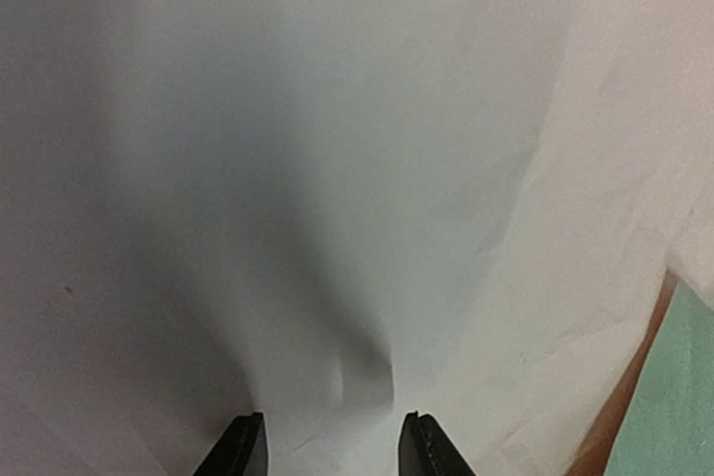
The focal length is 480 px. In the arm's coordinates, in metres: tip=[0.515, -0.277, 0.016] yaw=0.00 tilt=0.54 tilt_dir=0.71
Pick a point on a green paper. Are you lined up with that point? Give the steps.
Green paper: at (709, 404)
Spot straight below the gripper: (329, 417)
Gap right in the picture: about 0.215 m
Gap up in the picture: about -0.072 m (measured parallel to the ground, though from here the point appears above the landing spot)
Picture right, in the arm's axes = (cos(yaw), sin(yaw)) = (cos(0.00), sin(0.00)) = (1.000, 0.000)
Picture up, in the arm's axes = (-sin(yaw), cos(yaw)) = (0.000, 1.000)
Move = gap right * picture right + gap up * picture up = 0.215 * (1.000, 0.000) + (-0.072) * (0.000, 1.000) = (0.215, -0.072) m
Target = tip + move = (0.515, -0.277) + (0.215, -0.072) = (0.730, -0.349) m
Distance to move = sqrt(0.215^2 + (-0.072)^2) = 0.227 m
Lined up (within 0.02 m)? 0.227 >= 0.02, so no
